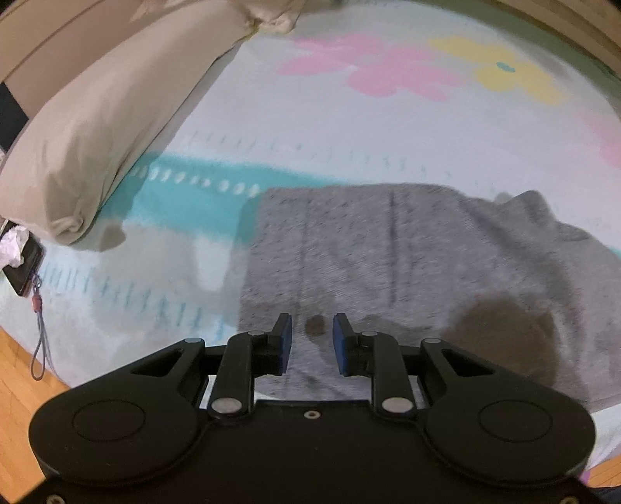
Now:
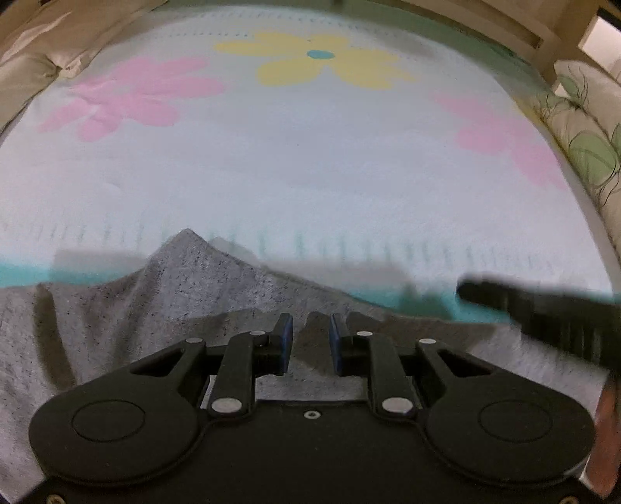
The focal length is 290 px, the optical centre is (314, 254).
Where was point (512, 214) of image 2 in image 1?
out of view
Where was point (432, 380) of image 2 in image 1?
on the gripper
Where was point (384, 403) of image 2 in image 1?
on the gripper
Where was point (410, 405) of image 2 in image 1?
on the gripper
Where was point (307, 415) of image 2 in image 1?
on the gripper
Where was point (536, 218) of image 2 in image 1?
out of view
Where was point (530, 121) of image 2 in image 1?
out of view
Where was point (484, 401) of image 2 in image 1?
on the gripper
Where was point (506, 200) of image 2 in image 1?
out of view
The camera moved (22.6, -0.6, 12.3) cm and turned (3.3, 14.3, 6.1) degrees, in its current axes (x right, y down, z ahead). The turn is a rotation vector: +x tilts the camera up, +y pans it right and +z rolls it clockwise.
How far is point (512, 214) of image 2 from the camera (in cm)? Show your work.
In image 1: out of view, so can't triangulate
Estimated depth ~ 30.2 cm
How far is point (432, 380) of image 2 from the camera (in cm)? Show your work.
In image 1: it moves with the camera, so can't triangulate
Estimated depth ~ 7.5 cm
